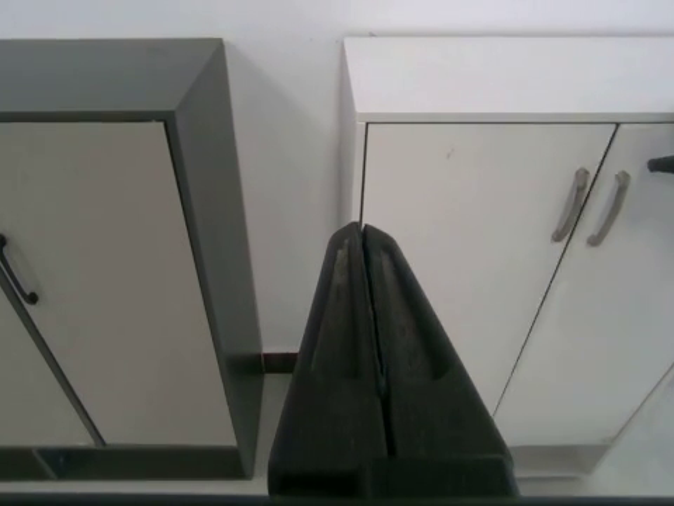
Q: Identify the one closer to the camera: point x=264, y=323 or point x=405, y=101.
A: It's point x=405, y=101.
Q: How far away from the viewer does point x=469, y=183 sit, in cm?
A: About 47.1 cm from the camera.
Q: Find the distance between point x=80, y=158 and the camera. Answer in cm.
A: That's 43.9 cm.
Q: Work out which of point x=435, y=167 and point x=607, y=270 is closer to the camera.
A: point x=435, y=167
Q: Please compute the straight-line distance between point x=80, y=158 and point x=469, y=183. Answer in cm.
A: About 39.0 cm, straight-line.
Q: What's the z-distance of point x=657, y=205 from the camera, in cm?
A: Somewhere near 50.5 cm.
